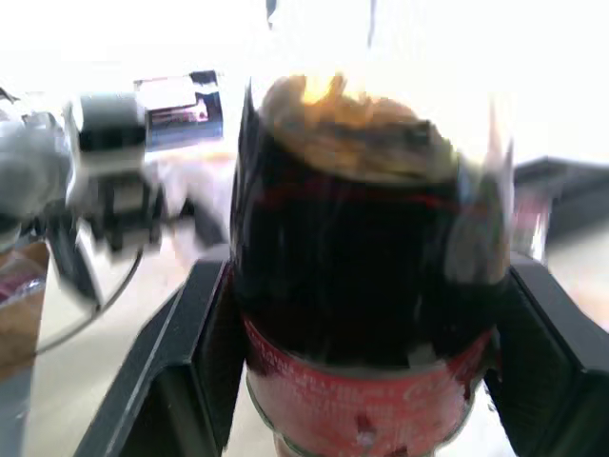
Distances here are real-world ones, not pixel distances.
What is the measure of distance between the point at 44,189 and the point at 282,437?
0.28 meters

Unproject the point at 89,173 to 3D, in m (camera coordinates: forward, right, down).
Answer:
(0.233, -0.131, -0.034)

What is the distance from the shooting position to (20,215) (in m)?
0.27

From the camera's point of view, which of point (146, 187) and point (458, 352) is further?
point (146, 187)

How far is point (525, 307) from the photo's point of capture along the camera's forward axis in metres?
0.06

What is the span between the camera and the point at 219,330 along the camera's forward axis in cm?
6.3

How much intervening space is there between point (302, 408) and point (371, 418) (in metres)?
0.01

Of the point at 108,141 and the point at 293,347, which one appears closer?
the point at 293,347

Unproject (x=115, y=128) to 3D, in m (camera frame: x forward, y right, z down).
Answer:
(0.234, -0.116, -0.062)

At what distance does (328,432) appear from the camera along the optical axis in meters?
0.06

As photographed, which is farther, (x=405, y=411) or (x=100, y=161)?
(x=100, y=161)

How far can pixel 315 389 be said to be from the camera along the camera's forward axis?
0.06m

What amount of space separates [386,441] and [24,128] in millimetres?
326

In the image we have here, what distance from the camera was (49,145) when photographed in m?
0.27

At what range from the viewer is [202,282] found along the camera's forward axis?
69mm

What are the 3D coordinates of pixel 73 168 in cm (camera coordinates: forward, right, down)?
(23.5, -14.3, -3.8)

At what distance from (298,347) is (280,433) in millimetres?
26

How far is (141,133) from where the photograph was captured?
238 millimetres

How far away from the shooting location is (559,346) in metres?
0.06
